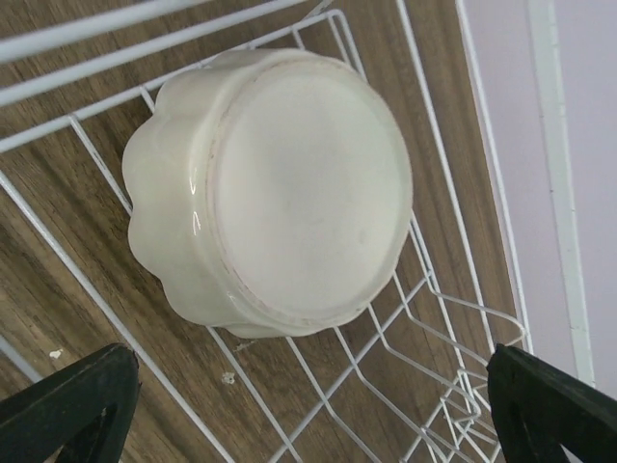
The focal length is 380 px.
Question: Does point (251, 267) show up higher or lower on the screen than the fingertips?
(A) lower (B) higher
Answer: (B)

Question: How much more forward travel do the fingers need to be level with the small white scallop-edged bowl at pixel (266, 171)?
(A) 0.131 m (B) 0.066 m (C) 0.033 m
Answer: (B)

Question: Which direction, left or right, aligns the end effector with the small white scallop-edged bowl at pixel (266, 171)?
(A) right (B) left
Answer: (B)

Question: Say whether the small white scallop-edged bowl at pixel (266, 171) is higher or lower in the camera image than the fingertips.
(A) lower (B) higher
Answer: (B)

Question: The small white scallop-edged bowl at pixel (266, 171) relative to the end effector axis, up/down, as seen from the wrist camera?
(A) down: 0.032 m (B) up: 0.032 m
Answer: (B)

